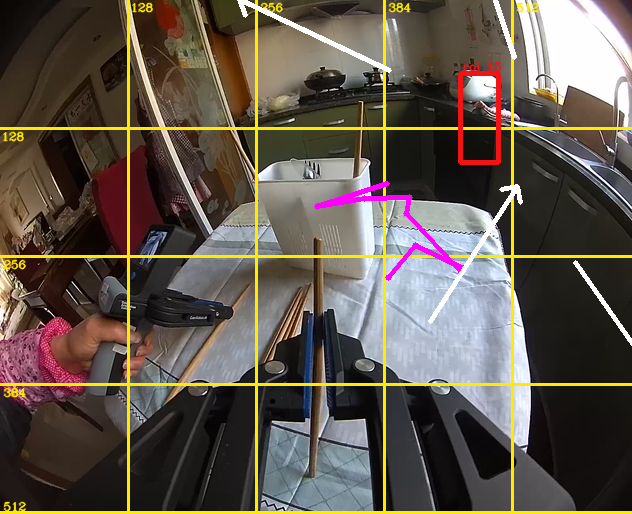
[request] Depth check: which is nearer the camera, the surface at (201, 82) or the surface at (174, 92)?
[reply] It's the surface at (174, 92).
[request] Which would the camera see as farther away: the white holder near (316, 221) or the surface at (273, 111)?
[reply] The surface at (273, 111) is further away.
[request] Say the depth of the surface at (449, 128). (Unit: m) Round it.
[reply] Roughly 1.04 m from the viewpoint.
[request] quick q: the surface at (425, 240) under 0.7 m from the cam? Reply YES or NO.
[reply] YES
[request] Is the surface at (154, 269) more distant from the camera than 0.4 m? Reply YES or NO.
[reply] NO
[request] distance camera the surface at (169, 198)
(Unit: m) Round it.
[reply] It's about 1.19 m away.
